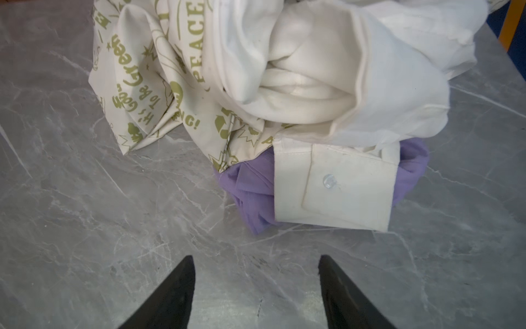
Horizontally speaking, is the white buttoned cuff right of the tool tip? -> yes
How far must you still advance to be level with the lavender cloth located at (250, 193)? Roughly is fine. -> 7 centimetres
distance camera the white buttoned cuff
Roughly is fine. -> 16 centimetres
